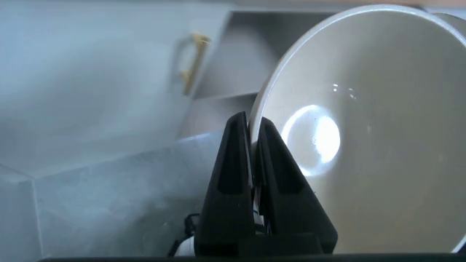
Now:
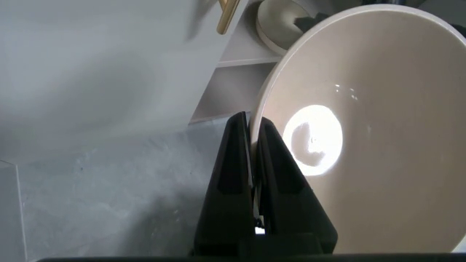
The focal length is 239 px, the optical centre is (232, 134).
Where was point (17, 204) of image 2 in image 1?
[34, 210]
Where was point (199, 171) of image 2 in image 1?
[185, 179]
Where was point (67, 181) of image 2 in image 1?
[73, 190]
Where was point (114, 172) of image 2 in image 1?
[112, 181]
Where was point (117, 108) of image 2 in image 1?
[113, 137]
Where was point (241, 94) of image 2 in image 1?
[220, 113]
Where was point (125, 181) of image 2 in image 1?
[122, 189]
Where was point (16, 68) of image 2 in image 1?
[47, 124]
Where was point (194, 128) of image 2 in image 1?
[181, 142]
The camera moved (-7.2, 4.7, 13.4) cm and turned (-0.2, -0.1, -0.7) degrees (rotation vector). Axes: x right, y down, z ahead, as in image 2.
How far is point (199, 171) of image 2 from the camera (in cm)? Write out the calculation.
Same point in image 1: (185, 179)
Lens distortion: small
Corrected for the turn = (185, 179) rotated by (0.2, 0.1, 0.7) degrees = (185, 178)
Disparity in x = 185 - 199 = -14 px
Pixels from centre = 185 - 232 = -47 px
Depth = (focal length * move right - pixels from centre * move ahead) / disparity = (239 * (-7.2) - (-47) * 13.4) / (-14) = (-1720.8 - (-629.8)) / (-14) = -1091 / (-14) = 77.9 cm
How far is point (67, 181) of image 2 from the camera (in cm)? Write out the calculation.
Same point in image 1: (73, 190)
Lens distortion: small
Corrected for the turn = (73, 190) rotated by (0.2, 0.1, 0.7) degrees = (73, 187)
Disparity in x = 73 - 67 = 6 px, too small to triangulate
Depth ~ 61.3 cm
